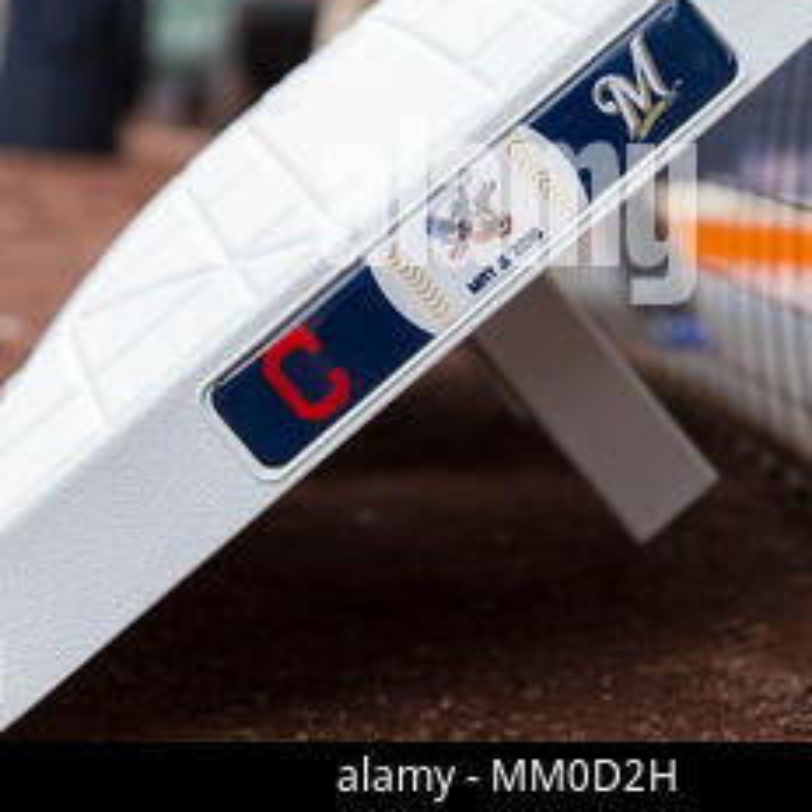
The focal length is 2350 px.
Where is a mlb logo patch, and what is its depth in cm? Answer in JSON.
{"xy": [477, 236], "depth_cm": 65.3}
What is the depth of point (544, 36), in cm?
66.5
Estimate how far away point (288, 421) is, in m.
0.643
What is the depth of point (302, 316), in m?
0.642
